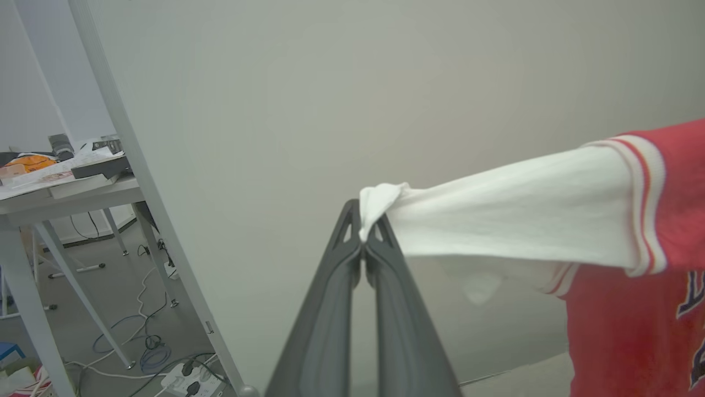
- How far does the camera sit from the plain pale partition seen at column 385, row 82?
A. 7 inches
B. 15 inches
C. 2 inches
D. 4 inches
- B
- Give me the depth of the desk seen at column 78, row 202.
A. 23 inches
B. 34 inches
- A
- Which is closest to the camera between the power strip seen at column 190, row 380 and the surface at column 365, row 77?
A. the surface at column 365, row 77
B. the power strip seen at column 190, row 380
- A
